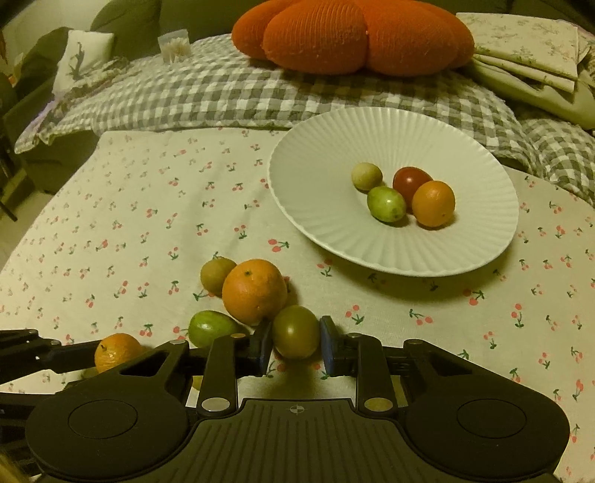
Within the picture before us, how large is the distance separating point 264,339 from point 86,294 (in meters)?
0.218

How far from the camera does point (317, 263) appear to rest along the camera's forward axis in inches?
8.16

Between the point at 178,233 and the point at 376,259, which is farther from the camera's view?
the point at 178,233

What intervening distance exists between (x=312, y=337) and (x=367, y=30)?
317 millimetres

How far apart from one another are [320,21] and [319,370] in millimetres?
343

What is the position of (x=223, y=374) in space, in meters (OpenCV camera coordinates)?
(-0.021, 0.033, 0.072)

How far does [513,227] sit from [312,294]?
0.160m

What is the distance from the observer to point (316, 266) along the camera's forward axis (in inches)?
8.12

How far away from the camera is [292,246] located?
0.719 feet

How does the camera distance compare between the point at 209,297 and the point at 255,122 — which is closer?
the point at 209,297

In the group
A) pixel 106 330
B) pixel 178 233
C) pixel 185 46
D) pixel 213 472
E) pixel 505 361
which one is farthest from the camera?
pixel 185 46

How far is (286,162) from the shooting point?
228mm

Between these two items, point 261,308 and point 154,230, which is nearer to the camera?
point 261,308

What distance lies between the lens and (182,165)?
12.13 inches

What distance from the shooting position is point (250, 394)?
0.156 m

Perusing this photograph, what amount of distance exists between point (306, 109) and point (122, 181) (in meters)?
0.260

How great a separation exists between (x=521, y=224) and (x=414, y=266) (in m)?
0.167

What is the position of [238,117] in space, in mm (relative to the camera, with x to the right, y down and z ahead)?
(-79, -184, 327)

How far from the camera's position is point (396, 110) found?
10.48 inches

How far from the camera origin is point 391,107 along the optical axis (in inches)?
10.88

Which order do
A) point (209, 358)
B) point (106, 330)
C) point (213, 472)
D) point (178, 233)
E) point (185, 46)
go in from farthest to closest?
point (185, 46) > point (178, 233) > point (106, 330) > point (209, 358) > point (213, 472)

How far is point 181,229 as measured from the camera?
241mm

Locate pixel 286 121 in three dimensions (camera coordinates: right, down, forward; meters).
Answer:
(-0.013, -0.164, 0.307)
